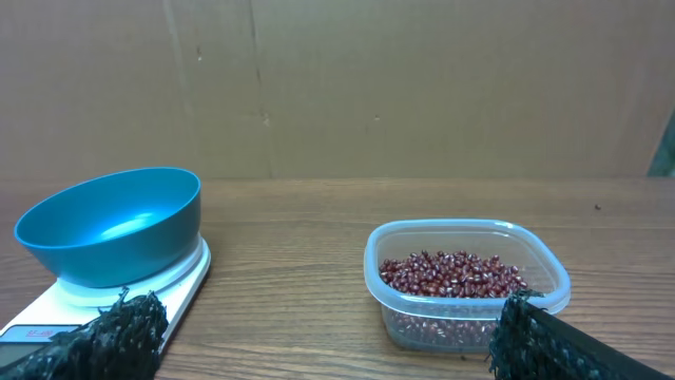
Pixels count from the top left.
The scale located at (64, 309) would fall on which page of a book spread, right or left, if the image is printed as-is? Left
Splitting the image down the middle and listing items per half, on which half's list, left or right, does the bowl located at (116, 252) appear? Left
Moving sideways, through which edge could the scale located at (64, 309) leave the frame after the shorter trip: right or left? Left
